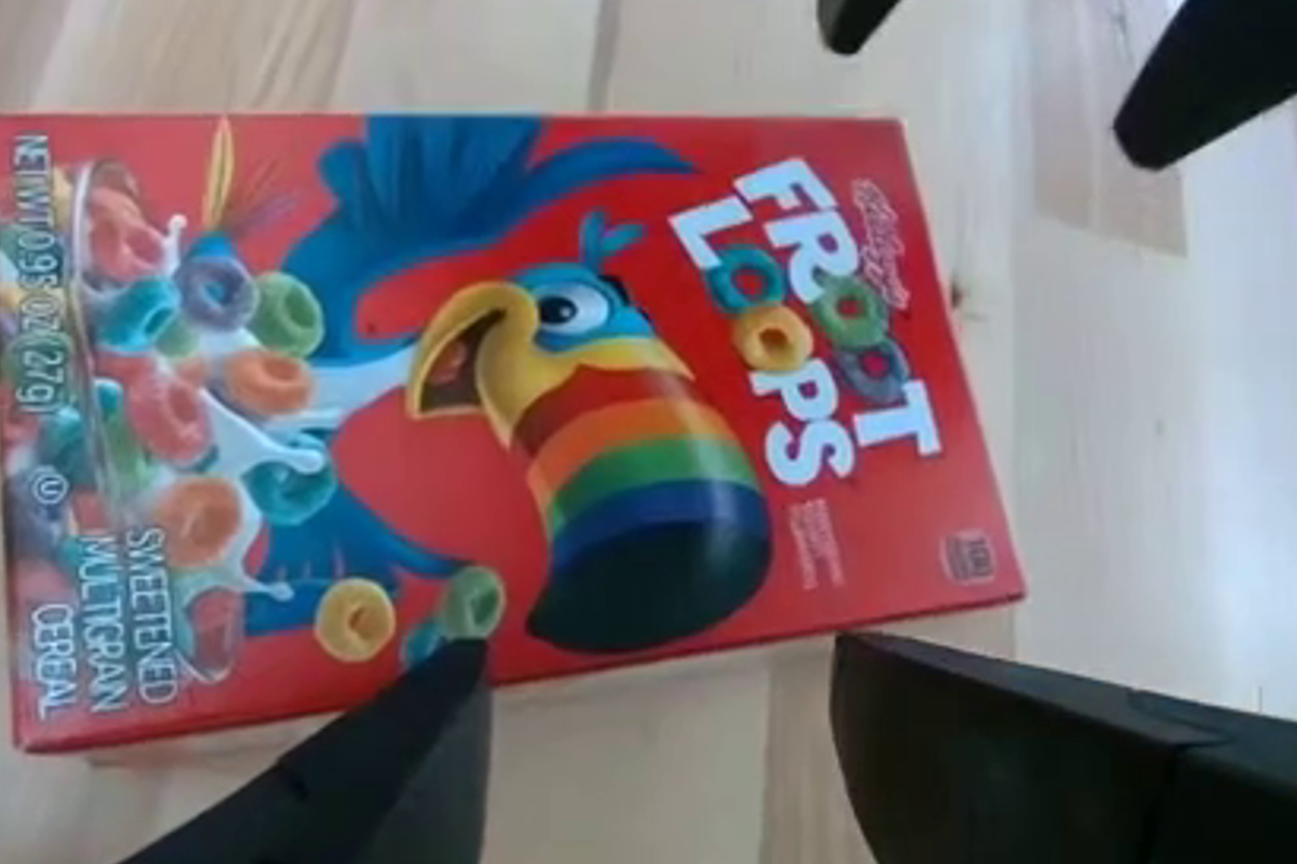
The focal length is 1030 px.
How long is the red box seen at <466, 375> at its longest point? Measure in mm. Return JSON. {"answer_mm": 122}
